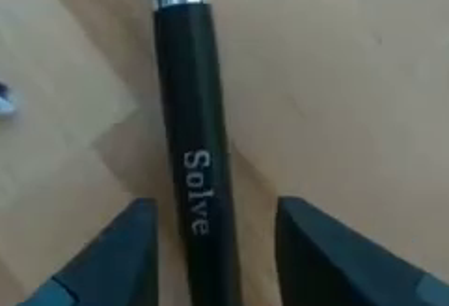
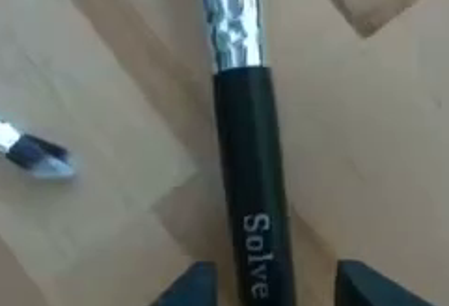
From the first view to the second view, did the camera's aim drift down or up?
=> Up
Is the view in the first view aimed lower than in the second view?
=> Yes
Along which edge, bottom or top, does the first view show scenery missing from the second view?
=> Bottom
